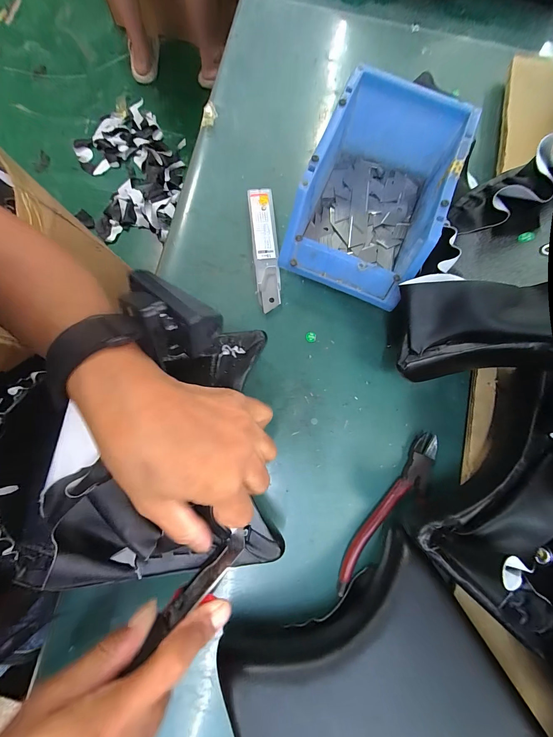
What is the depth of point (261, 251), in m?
0.290
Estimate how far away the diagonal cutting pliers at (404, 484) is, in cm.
25.7
